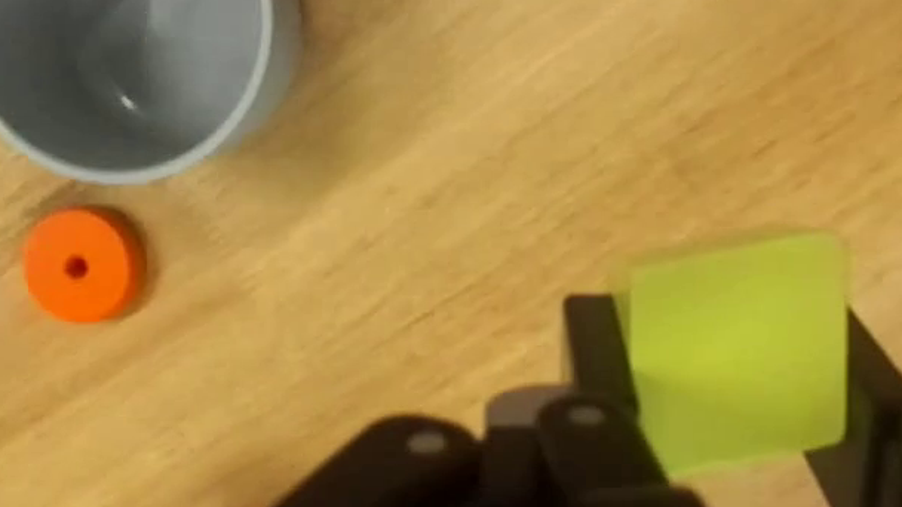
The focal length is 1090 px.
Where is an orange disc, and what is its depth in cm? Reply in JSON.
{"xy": [83, 263], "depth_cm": 34.9}
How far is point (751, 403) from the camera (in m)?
0.148
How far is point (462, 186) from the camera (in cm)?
33.8
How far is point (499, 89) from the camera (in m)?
0.333
